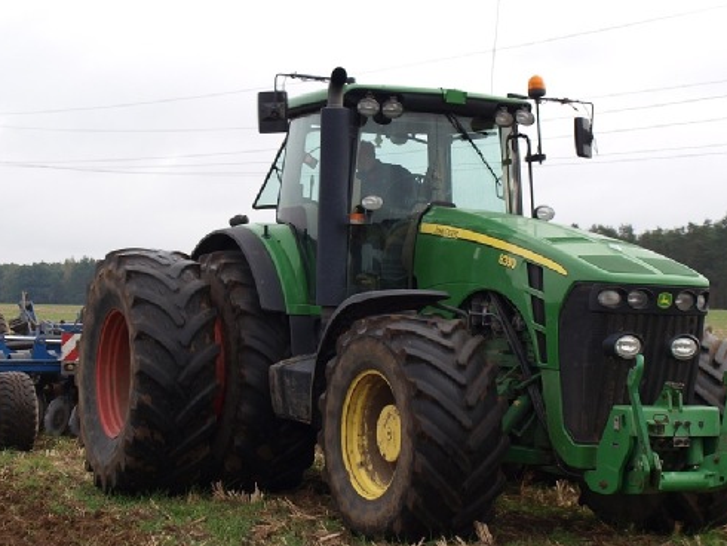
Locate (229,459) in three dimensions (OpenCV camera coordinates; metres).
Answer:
(-0.92, 1.28, 7.64)

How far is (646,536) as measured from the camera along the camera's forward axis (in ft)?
21.3

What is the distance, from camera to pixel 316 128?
25.3 feet

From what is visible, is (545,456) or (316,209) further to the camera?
(316,209)

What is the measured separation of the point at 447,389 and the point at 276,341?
7.14ft

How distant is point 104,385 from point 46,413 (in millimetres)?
2625

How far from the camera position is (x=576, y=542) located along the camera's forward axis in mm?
6284

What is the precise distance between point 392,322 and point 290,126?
2411 mm

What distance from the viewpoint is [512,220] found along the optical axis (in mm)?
6910

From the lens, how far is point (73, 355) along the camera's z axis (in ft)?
34.8

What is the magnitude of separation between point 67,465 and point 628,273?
5.00 metres

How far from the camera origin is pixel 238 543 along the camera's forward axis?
616 cm

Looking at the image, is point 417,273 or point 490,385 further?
point 417,273

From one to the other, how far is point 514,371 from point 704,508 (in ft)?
4.52

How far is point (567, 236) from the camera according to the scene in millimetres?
6617

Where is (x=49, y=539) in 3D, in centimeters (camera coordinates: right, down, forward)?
(-178, 151, 628)

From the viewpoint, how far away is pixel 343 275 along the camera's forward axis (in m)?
7.13

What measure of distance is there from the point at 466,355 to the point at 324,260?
1585mm

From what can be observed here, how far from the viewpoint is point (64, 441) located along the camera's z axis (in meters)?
10.4

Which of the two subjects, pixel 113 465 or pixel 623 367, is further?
pixel 113 465

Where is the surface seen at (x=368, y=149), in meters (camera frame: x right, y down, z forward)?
(0.03, -0.79, 7.23)
